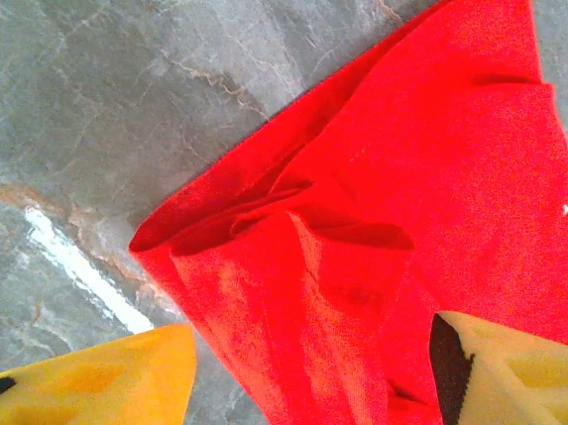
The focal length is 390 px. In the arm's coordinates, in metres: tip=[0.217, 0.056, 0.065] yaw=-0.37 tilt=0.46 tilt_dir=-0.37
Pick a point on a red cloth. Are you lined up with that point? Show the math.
Red cloth: pixel (408, 192)
Going straight down, the gripper lands at: (257, 248)
Error right in the image: about 0.064 m
Error up in the image: about 0.003 m
Image right, in the arm's axes = (cos(yaw), sin(yaw)) = (cos(-0.37), sin(-0.37)) = (0.932, -0.362)
Image up, in the arm's axes = (-sin(yaw), cos(yaw)) = (0.362, 0.932)
Move = error right * image right + error up * image up = 0.064 * (0.932, -0.362) + 0.003 * (0.362, 0.932) = (0.061, -0.020) m
New position = tip + move = (0.217, 0.056) + (0.061, -0.020) = (0.278, 0.036) m
Distance to move = sqrt(0.061^2 + (-0.020)^2) = 0.064 m
Lined up (within 0.02 m)? 0.064 >= 0.02, so no
